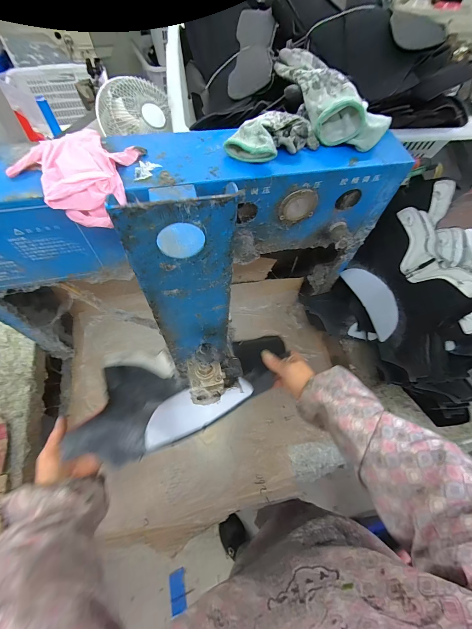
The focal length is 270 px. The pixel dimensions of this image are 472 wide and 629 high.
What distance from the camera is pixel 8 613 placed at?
0.864ft

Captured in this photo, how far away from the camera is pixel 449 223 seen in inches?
36.47

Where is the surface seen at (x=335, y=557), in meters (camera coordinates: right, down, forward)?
(0.125, 0.307, 0.339)

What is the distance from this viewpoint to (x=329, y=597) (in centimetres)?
26.7

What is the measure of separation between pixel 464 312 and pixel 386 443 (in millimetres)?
281

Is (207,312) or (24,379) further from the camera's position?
(24,379)

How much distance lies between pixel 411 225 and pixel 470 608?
54.2 centimetres

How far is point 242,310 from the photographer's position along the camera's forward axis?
72.4cm

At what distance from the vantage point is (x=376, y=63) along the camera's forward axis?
43.2cm

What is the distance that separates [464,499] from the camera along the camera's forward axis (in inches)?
10.43

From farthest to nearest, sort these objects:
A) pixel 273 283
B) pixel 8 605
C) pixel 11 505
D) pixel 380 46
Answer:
pixel 273 283 → pixel 380 46 → pixel 11 505 → pixel 8 605

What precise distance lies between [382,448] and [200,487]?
39.3 centimetres

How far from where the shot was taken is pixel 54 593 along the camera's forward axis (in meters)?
0.278

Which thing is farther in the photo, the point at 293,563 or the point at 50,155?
the point at 293,563

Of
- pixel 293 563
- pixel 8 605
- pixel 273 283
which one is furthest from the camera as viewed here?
pixel 273 283

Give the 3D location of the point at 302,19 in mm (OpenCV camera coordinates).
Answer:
(120, -531, 484)

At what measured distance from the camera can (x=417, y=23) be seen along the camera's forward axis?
15.48 inches

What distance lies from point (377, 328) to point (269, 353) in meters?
0.269

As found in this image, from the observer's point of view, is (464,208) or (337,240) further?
(464,208)

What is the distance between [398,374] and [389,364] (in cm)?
2.3

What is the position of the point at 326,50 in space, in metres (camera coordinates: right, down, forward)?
(0.157, -0.459, 0.468)

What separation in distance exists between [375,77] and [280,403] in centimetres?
64.0

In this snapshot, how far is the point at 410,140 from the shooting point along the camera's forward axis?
0.501 metres
